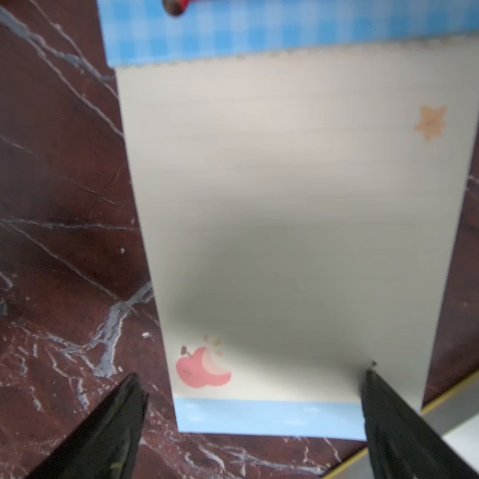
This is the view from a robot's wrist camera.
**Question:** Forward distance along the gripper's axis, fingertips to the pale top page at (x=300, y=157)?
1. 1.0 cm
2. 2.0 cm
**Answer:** 2. 2.0 cm

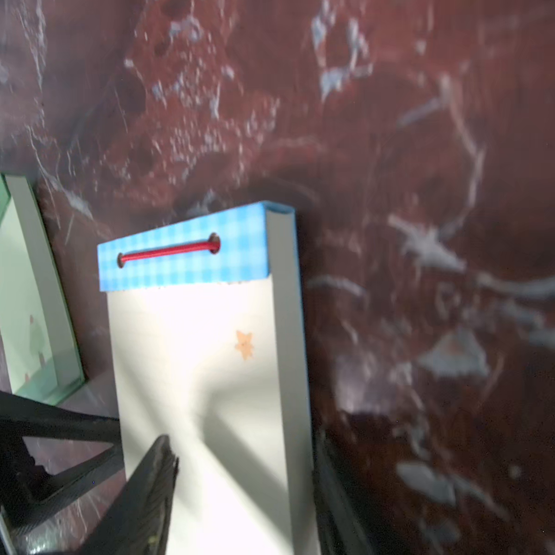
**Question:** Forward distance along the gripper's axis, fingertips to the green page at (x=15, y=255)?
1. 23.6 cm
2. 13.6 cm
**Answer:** 2. 13.6 cm

